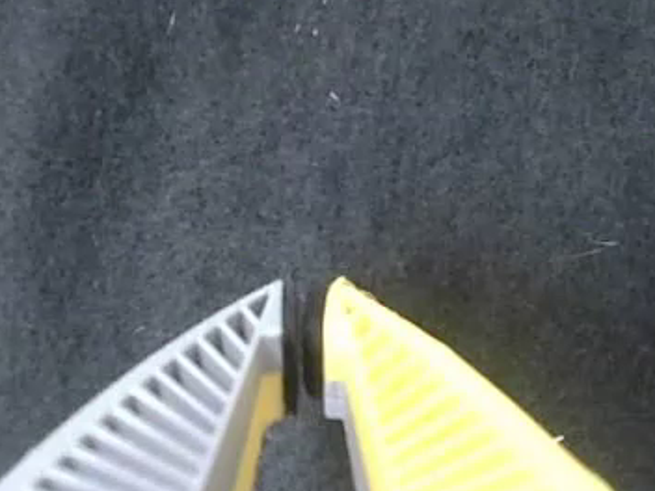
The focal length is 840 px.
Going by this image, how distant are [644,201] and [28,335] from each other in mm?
121

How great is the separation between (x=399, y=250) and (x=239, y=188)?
34mm

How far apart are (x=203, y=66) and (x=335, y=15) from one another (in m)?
0.029

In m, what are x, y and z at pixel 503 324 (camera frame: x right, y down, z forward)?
(0.032, 0.014, 0.154)

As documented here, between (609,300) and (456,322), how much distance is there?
28 millimetres

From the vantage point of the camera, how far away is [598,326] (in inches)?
5.95

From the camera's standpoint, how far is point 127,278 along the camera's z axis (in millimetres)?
167

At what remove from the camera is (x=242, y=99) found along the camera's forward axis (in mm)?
166

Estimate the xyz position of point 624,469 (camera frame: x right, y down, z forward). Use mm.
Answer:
(52, 39, 149)

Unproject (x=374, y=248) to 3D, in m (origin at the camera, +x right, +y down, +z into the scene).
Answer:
(0.009, 0.001, 0.159)

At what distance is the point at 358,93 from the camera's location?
0.162 m

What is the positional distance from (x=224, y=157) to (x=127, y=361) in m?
0.044

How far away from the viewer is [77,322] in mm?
168

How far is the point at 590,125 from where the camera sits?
0.505 ft

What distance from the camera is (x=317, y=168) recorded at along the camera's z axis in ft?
0.535

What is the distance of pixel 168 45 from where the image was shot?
0.558ft

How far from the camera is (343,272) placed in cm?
16.1
